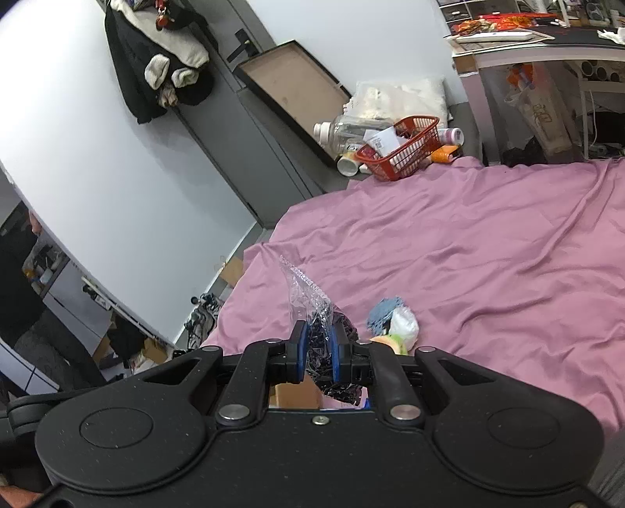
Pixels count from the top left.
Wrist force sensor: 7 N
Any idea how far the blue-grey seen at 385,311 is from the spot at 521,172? 34.7 cm
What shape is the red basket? It is roughly rectangular with an open top.
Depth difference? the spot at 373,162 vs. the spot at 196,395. Around 53.3 cm, I think.
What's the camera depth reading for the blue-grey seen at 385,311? Depth: 37.4 cm.
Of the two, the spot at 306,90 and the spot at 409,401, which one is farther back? The spot at 306,90 sits farther back.
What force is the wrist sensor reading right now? 7 N
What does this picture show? A black gripper holds a clear plastic bag with dark contents in front of a surface covered by a pink sheet, with a red basket, a desk and hanging clothes in the room behind.
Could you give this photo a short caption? Gripper above a pink sheet
